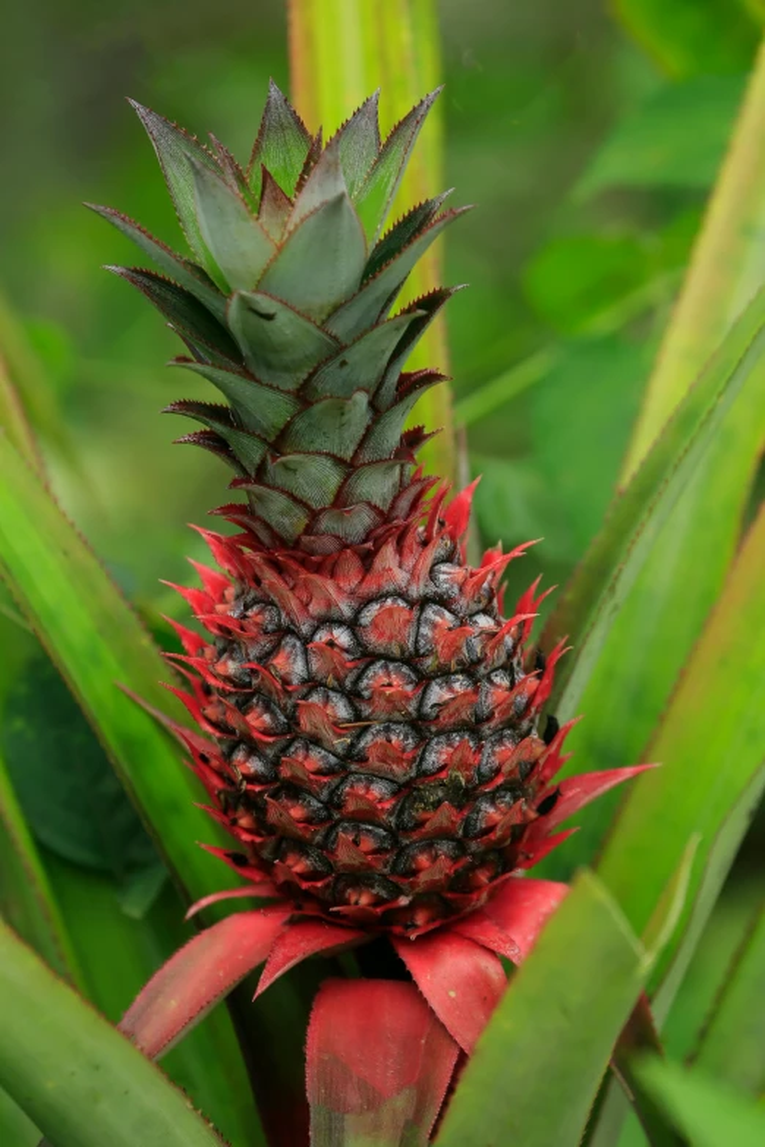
Input: Could you tell me how long the red pineapple fruit located at (346, 591) is in the real world, in centimetres? Round it.
Output: around 26 centimeters
Input: From end to end, how long is the pineapple crown located at (296, 318), in centimetres? Round it.
Output: around 12 centimeters
Input: Quick check: width of the red pineapple fruit located at (346, 591), in centimetres? Round it.
Output: around 10 centimeters
Input: Compute the norm of the vector from the pineapple leaf located at (179, 172) to the red leaf located at (200, 979). Answer in centimetres. Round it.
Output: around 22 centimeters
